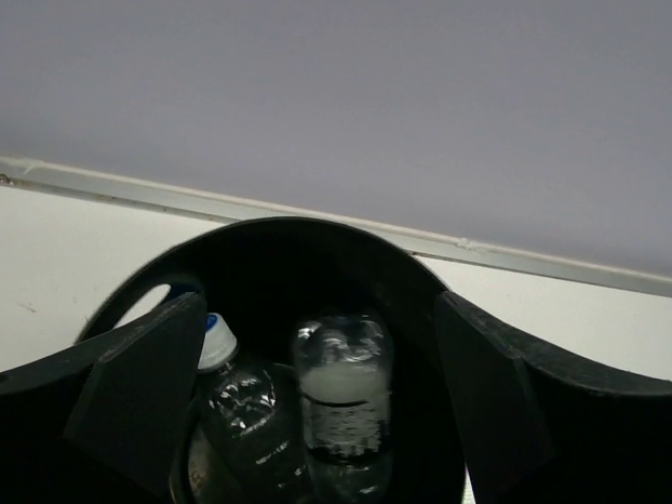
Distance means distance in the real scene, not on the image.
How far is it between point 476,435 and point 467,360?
0.062 ft

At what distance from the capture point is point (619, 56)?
0.325 metres

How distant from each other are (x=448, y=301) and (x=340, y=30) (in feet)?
0.870

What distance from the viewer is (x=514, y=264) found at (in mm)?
563

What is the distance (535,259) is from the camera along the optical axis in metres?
0.576

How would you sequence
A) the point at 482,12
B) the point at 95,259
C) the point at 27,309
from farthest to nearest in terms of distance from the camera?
1. the point at 95,259
2. the point at 27,309
3. the point at 482,12

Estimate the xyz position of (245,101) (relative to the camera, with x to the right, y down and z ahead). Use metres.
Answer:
(-0.083, -0.138, 0.388)

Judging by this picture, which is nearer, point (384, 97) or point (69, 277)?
point (384, 97)

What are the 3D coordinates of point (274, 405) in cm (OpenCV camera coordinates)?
(-3.9, 9.8, 27.0)

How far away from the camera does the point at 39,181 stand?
471 millimetres

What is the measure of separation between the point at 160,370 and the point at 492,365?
8.4cm

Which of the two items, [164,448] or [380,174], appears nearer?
[164,448]

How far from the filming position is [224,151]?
449 millimetres

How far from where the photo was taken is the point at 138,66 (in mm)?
361

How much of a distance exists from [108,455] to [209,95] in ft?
1.172

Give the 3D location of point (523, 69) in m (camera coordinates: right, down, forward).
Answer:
(0.152, -0.148, 0.340)

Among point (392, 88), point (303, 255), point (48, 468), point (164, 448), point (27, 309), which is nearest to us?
point (48, 468)

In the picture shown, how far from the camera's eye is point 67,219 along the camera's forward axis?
453mm

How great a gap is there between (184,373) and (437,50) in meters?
0.309

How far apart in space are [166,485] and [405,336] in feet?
0.551

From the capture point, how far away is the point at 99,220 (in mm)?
461

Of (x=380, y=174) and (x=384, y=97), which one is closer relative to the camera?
(x=384, y=97)

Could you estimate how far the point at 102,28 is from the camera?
33.4 cm
